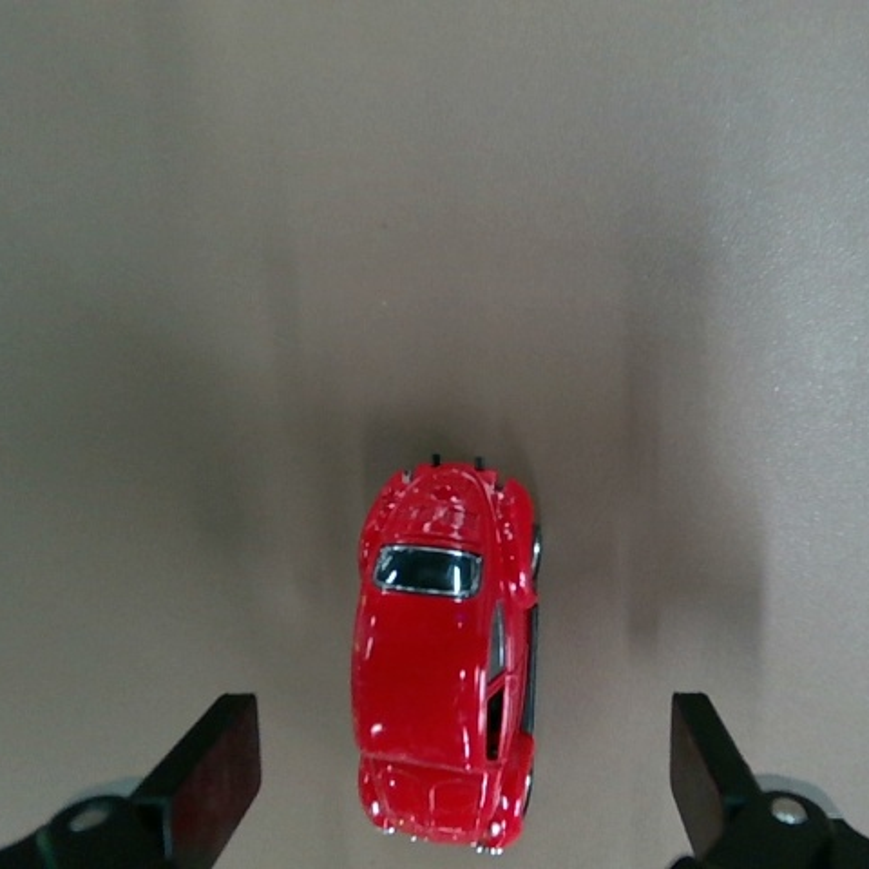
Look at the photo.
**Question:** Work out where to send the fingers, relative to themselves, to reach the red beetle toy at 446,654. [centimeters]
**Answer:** Left: 0.3 centimeters, up: 2.1 centimeters, back: 2.1 centimeters.

